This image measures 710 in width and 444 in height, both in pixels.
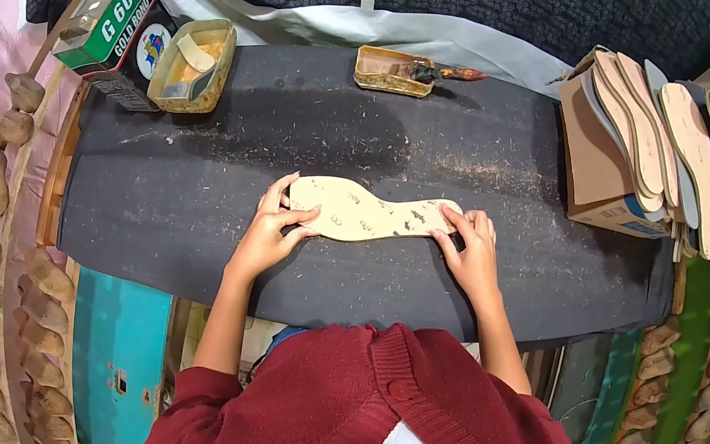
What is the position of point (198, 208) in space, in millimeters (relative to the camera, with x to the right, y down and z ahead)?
(-238, -21, 416)

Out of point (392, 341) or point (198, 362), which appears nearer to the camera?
point (392, 341)

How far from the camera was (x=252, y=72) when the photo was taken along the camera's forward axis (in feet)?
1.497

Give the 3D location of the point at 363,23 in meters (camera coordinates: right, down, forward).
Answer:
(0.027, -0.462, 0.595)

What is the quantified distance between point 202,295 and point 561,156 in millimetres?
673

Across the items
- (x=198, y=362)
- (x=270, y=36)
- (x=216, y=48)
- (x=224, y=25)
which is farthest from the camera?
(x=270, y=36)

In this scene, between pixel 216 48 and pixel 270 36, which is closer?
pixel 216 48

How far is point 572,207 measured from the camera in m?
0.427

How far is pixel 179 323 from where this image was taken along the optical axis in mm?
936

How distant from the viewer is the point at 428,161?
47.6 centimetres

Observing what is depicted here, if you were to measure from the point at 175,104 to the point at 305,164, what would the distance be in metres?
0.233

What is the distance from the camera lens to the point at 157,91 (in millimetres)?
394

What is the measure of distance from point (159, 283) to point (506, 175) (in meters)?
0.611

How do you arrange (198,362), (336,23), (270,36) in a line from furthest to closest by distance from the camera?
(270,36), (336,23), (198,362)

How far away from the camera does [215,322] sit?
341 millimetres

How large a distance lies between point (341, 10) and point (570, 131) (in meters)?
0.530

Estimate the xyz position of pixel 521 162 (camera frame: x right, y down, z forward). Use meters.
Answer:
(0.306, -0.106, 0.485)

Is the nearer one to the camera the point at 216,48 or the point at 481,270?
the point at 481,270

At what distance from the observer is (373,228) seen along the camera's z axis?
1.354 feet

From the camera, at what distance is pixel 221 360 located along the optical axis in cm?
33.6

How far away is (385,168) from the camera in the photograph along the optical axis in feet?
1.499

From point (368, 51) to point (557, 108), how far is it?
39.7 centimetres

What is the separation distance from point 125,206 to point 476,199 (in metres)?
0.586
